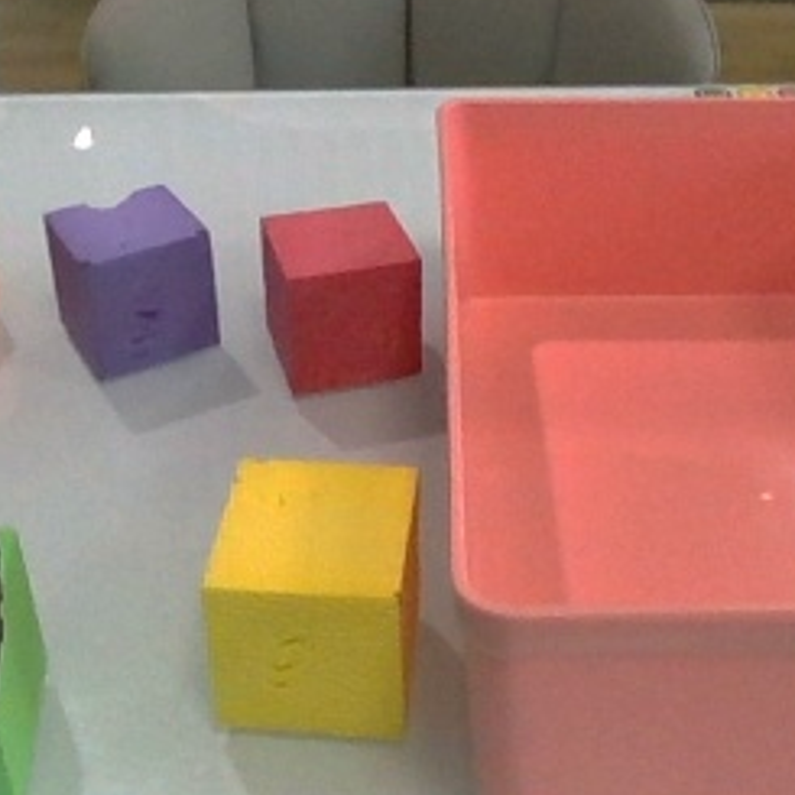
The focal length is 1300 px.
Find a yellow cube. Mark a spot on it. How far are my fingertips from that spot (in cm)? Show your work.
Where the fingertips would meet: pixel (480, 566), depth ≈ 10.0 cm
Yellow cube: pixel (313, 595), depth ≈ 37.6 cm
Forward = object depth − fingertip depth = 37.6 − 10.0 = 27.6 cm
Right of the fingertips ≈ -2.7 cm
Down from the fingertips ≈ 7.0 cm
Total distance = √(forward² + right² + down²) = √(27.6² + (-2.7)² + 7.0²) = 28.6 cm
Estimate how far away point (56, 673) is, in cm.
43.6
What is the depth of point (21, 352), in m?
0.605
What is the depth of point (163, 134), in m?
0.820
